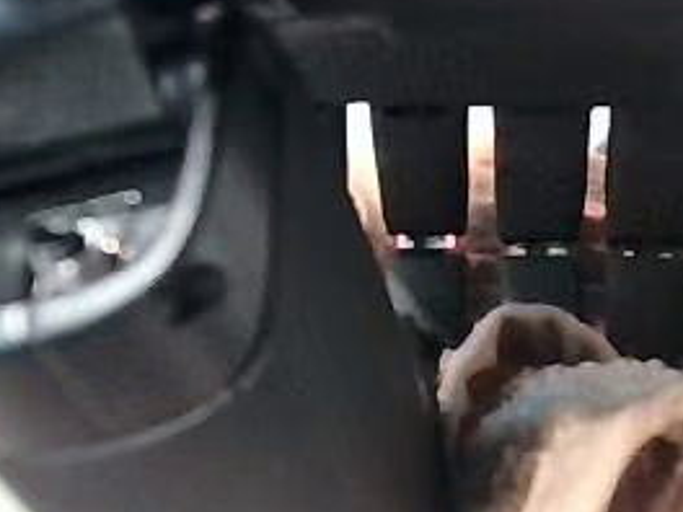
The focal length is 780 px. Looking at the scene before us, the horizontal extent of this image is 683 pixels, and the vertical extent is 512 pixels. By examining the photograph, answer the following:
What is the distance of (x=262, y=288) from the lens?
6.3 cm

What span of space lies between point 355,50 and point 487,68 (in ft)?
0.04

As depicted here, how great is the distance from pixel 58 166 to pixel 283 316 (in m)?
0.02

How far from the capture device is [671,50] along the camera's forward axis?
0.220 ft

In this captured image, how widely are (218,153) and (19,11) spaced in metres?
0.02

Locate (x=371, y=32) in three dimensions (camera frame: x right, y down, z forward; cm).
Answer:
(0.3, -1.9, 6.9)

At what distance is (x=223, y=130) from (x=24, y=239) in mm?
18

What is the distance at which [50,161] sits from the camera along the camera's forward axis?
6.7cm

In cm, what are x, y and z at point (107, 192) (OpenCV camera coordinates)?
(-1.8, -0.5, 6.6)

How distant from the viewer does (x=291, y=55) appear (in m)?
0.07

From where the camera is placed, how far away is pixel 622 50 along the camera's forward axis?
6.8 cm

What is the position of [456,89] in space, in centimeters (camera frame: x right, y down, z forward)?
(1.2, -1.8, 8.4)

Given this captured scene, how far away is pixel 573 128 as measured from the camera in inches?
4.12

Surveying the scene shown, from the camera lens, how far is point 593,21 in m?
0.06

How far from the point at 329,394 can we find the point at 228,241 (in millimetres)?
20

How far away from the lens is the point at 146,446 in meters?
0.07

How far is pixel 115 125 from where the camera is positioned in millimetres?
64

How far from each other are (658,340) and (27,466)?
0.275 feet
